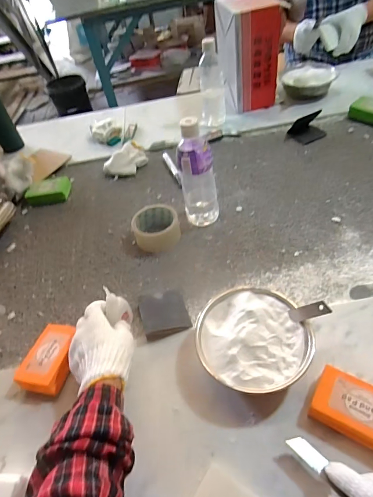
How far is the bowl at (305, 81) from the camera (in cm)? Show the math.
Endpoints: (281, 81), (337, 76)
Real size: about 16.8 cm
Size in pixels = sqrt((337 - 281)^2 + (81 - 76)^2) = 56 px
Focal length: about 330 px
Distance from the camera = focal length * real size / size in pixels = 330 * 16.8 / 56 = 99.0 cm
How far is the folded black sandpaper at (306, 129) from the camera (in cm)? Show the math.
Endpoints: (286, 138), (321, 109)
Real size: about 11.6 cm
Size in pixels = sqrt((321 - 286)^2 + (138 - 109)^2) = 45 px
Distance from the camera = focal length * real size / size in pixels = 330 * 11.6 / 45 = 85.1 cm
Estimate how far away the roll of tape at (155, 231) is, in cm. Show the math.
Endpoints: (131, 228), (180, 228)
Real size: about 9.5 cm
Size in pixels = 180 - 131 = 49 px
Distance from the camera = focal length * real size / size in pixels = 330 * 9.5 / 49 = 64.0 cm
